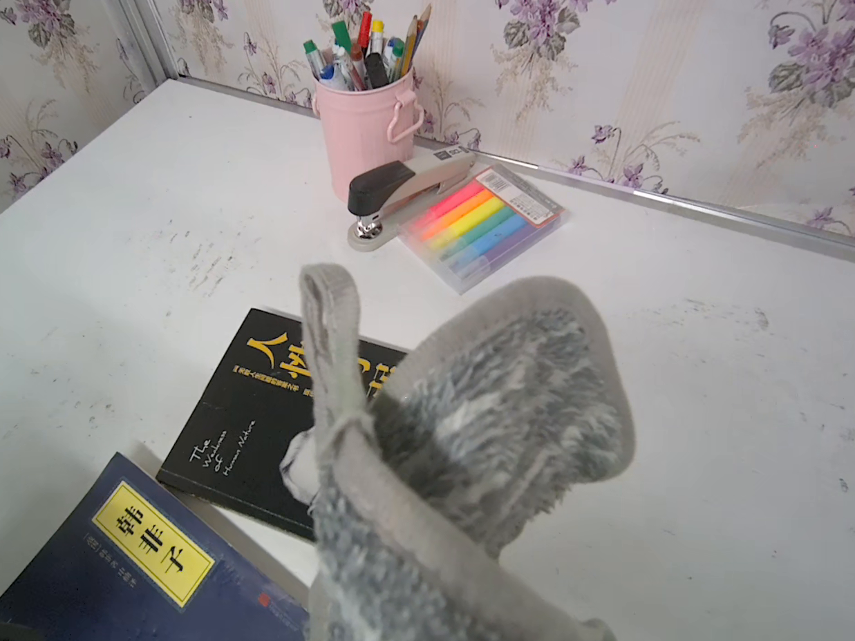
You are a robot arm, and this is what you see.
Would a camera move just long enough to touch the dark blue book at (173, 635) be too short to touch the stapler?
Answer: Yes
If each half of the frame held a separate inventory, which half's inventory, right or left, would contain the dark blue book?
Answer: Left
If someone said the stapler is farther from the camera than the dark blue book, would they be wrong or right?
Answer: Right
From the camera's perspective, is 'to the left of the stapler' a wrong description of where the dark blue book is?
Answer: No
